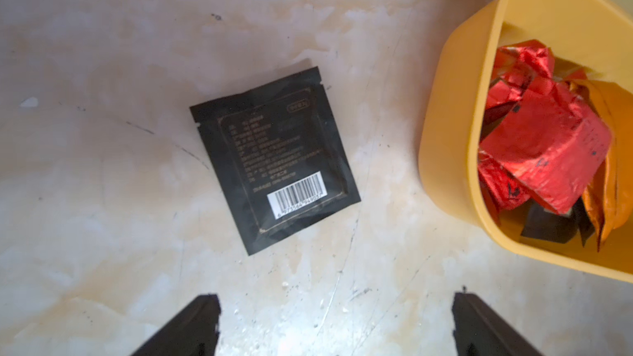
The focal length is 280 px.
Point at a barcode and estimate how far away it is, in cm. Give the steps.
Pixel: (301, 193)
Edge pixels: (271, 207), (323, 183)
Apparent size = sqrt((323 - 271)**2 + (207 - 183)**2) = 57 px
Actual size ~ 3.5 cm
Distance from the camera = focal length * actual size / apparent size = 280 * 3.5 / 57 = 17.2 cm
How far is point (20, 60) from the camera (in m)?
0.14
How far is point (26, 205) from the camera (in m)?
0.14
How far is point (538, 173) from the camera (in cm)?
16.4
